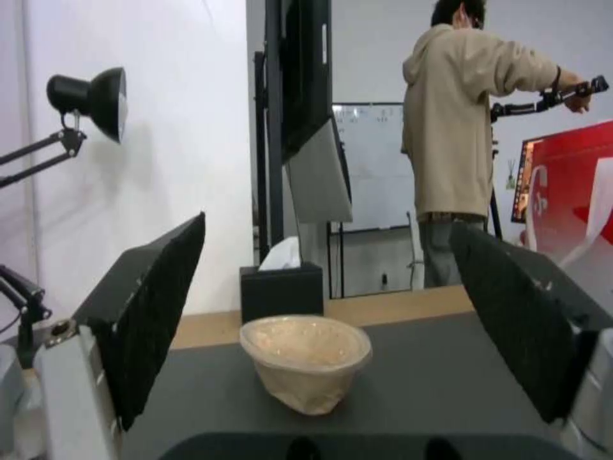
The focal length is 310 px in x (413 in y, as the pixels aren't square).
Depth reading at pixel (479, 75)? [meters] Format: JSON
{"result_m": 1.30}
Depth reading at pixel (437, 176)? [meters] Format: JSON
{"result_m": 1.45}
Depth reading at pixel (323, 248)? [meters] Format: JSON
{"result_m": 3.55}
